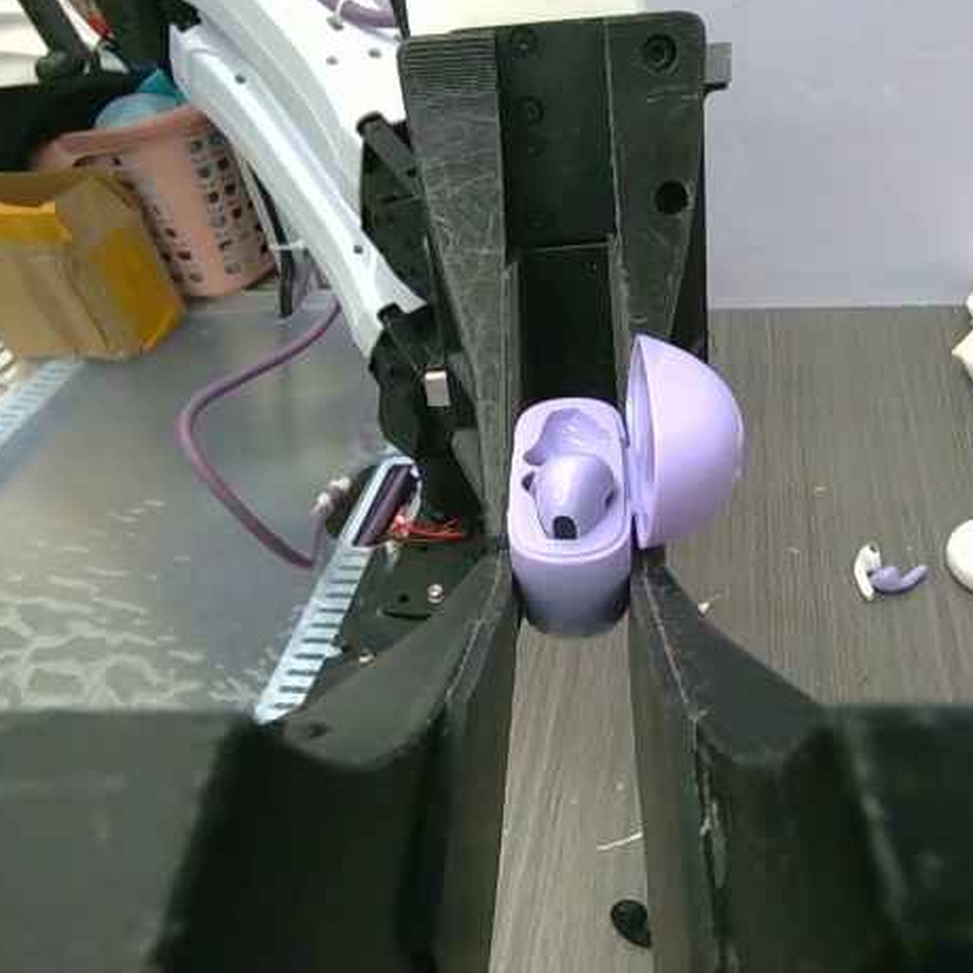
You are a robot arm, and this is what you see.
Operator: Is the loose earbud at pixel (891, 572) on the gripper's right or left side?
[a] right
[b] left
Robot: a
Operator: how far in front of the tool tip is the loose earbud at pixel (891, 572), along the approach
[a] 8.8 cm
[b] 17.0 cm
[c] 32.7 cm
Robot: b
